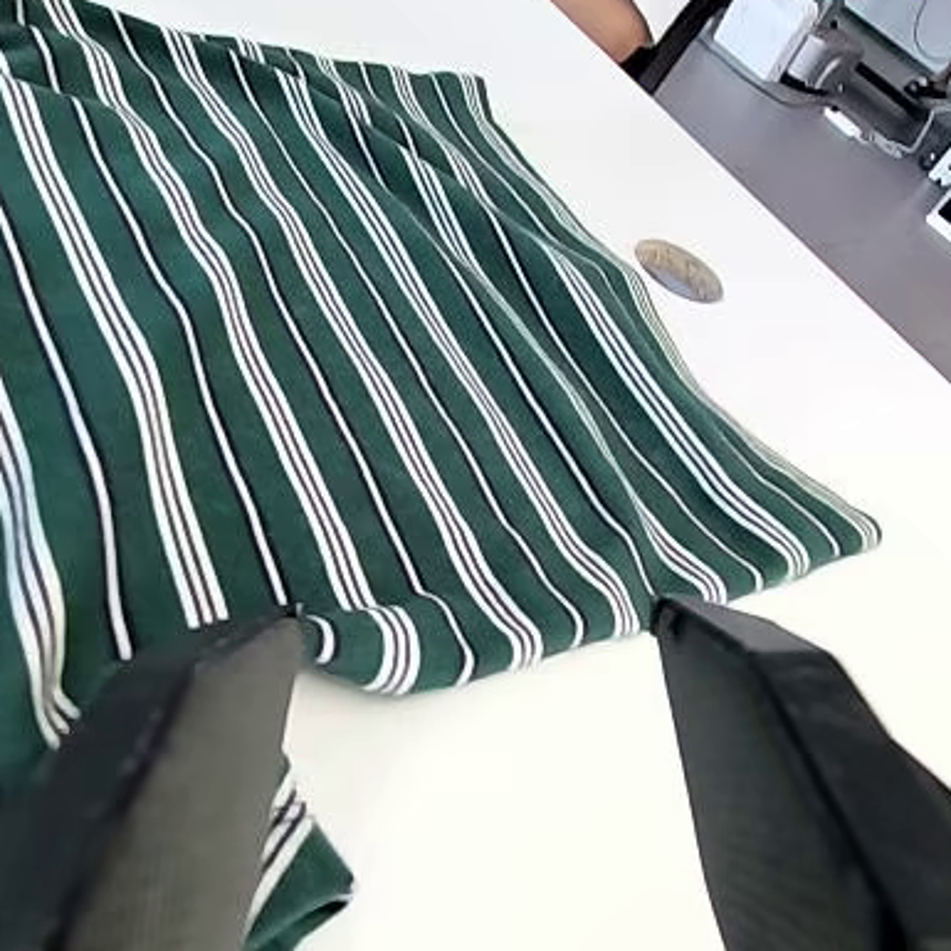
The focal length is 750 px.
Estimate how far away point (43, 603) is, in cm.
15.2
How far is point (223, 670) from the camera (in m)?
0.077
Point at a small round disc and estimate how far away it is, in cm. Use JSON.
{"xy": [678, 270], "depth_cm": 39.1}
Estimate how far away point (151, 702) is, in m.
0.069
